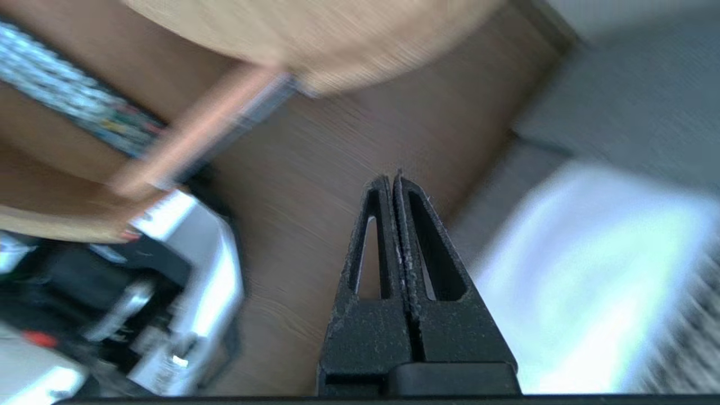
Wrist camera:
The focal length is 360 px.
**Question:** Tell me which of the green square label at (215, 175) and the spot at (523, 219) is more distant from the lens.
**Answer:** not in the image

